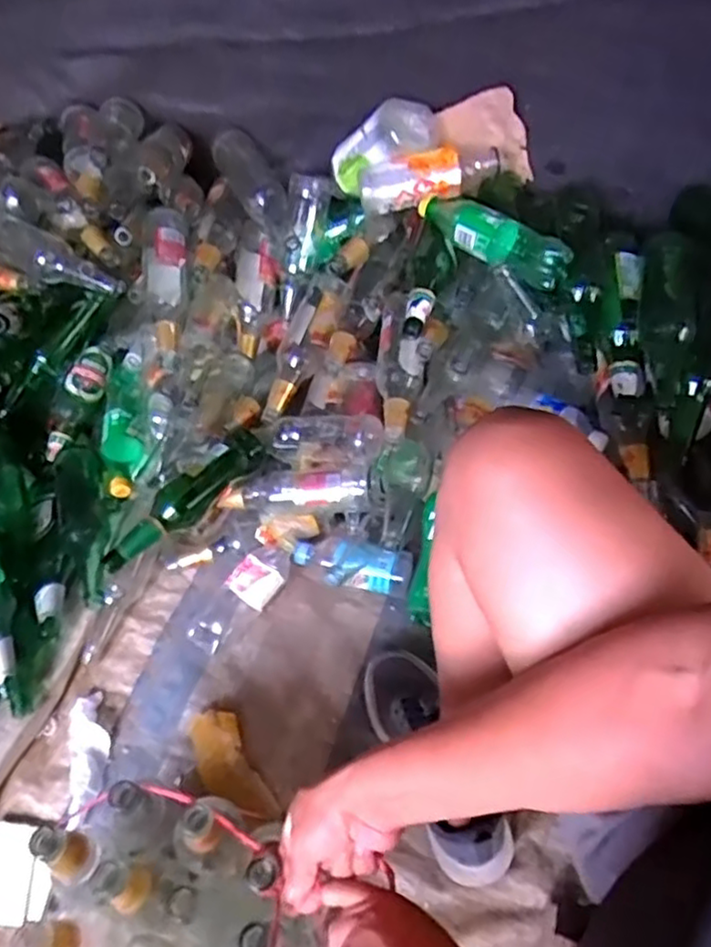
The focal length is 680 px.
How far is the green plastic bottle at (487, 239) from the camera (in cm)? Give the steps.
Edge pixels: (423, 202), (567, 275)
Actual span: about 21.5 cm
Apparent span = sqrt((567 - 423)^2 + (275 - 202)^2) = 161 px
Distance from the camera = focal length * actual span / apparent span = 680 * 21.5 / 161 = 90.8 cm
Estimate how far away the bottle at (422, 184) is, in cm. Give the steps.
Edge pixels: (360, 195), (500, 157)
Actual span: about 20.5 cm
Apparent span = sqrt((500 - 360)^2 + (195 - 157)^2) = 145 px
Distance from the camera = focal length * actual span / apparent span = 680 * 20.5 / 145 = 96.1 cm
